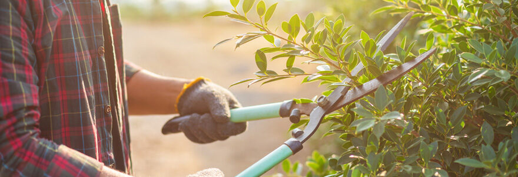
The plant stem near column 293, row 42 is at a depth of 1.0 metres.
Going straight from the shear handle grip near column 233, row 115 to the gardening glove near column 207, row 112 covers 0.1 metres.
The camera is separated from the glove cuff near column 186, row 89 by 1.4 metres.
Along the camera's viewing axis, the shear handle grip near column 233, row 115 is 1.3 metres out.
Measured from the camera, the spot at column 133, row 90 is 1.4 metres away.
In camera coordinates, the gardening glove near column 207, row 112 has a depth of 1.4 metres.
